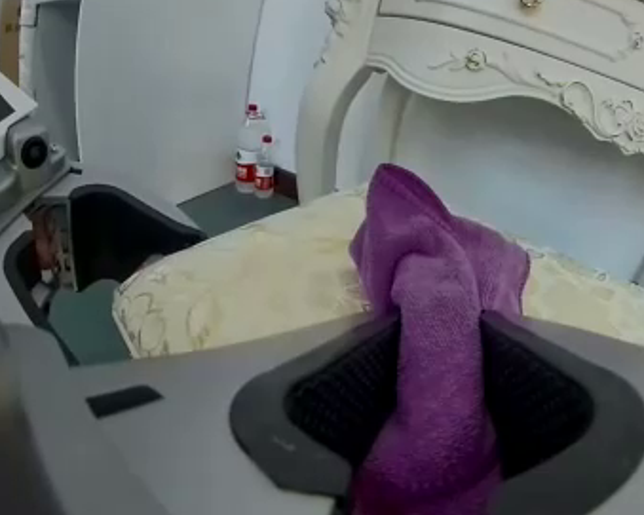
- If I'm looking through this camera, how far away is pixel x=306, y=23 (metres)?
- Around 0.748 meters
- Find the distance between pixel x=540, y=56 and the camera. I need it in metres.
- Around 0.215 meters
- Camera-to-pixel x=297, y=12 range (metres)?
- Around 0.746 meters
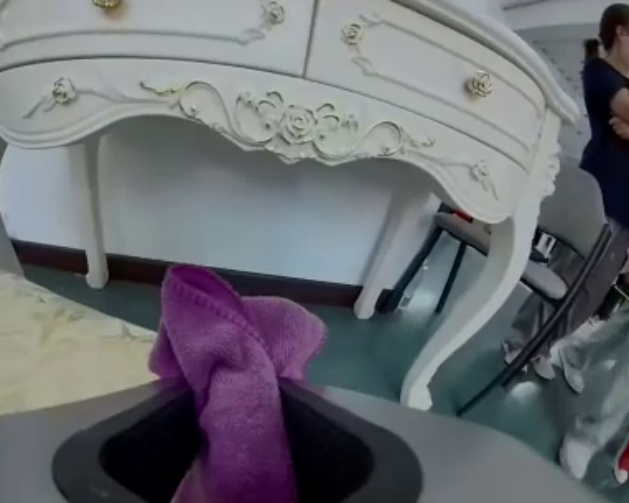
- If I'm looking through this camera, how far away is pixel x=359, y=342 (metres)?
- Around 0.862 meters
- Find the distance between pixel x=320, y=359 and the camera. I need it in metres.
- Around 0.751 meters
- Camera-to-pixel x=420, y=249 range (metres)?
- Around 0.954 meters
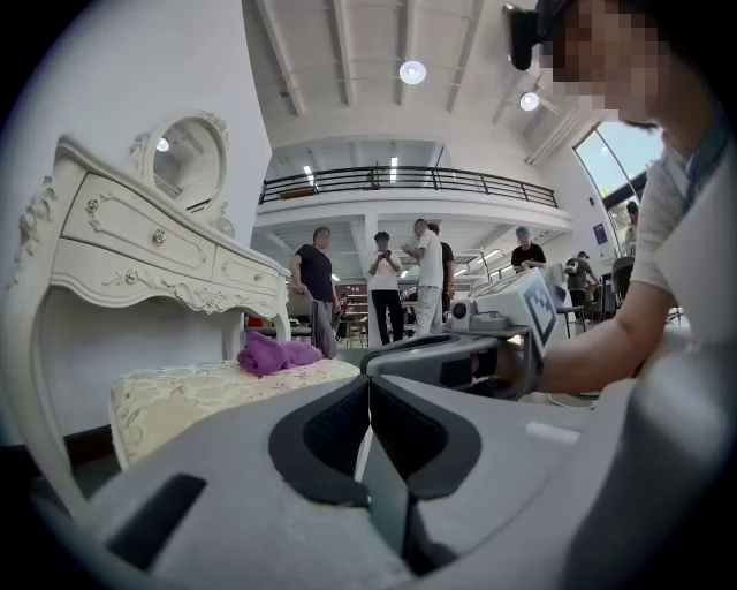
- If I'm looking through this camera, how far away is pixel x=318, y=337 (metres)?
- Around 1.337 meters
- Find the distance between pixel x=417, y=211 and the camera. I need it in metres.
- Around 2.976 meters
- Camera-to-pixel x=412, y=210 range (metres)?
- Around 2.979 meters
